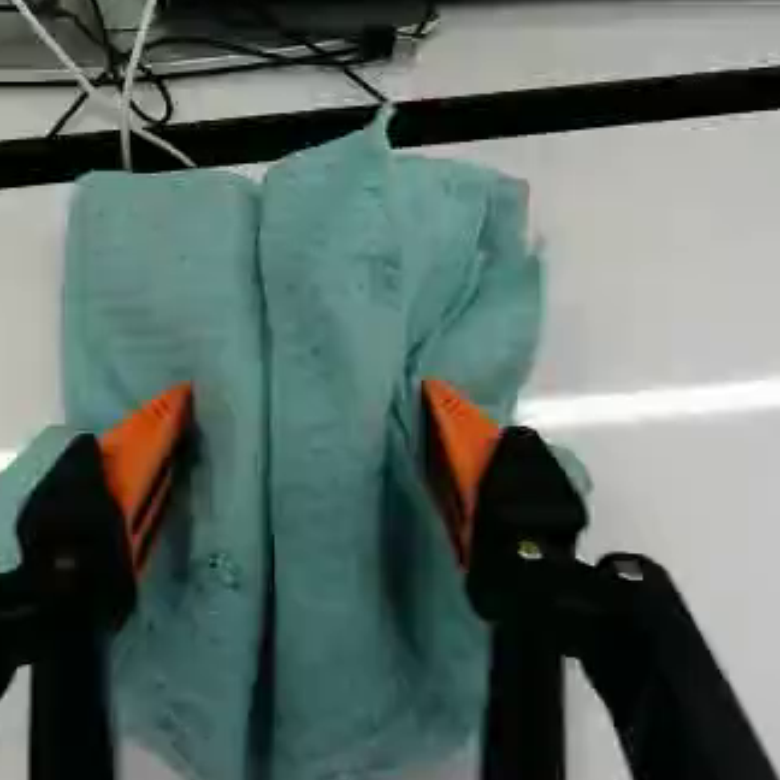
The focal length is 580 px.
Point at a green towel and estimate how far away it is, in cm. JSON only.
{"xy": [299, 656], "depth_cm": 13.4}
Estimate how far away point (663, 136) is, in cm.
27.6
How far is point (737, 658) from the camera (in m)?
0.162
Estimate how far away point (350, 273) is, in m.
0.164
